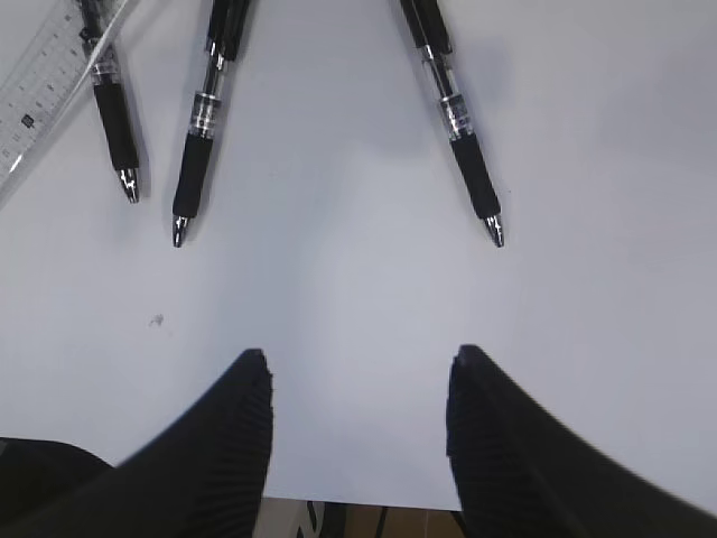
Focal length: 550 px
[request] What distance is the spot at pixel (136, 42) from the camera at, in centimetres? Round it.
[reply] 25 centimetres
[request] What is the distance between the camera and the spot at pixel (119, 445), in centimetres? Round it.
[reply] 30 centimetres
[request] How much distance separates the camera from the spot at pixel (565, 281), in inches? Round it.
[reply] 10 inches
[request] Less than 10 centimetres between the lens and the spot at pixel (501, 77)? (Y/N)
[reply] N
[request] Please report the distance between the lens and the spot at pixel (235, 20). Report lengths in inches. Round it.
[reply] 9 inches
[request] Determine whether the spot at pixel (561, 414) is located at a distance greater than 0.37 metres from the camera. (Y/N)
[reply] N
